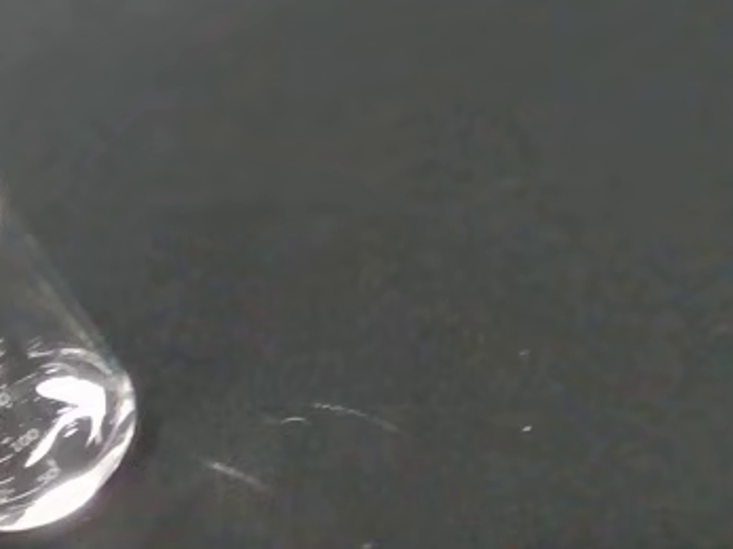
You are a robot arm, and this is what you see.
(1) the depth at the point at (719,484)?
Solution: 0.33 metres
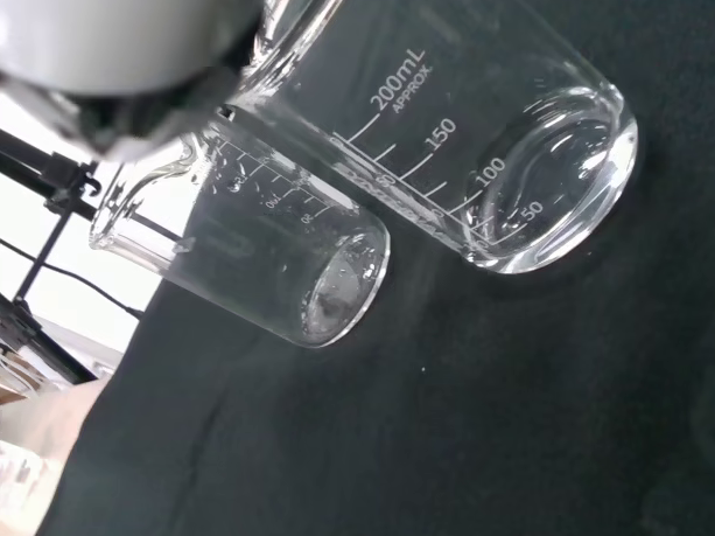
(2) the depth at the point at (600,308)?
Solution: 0.17 metres
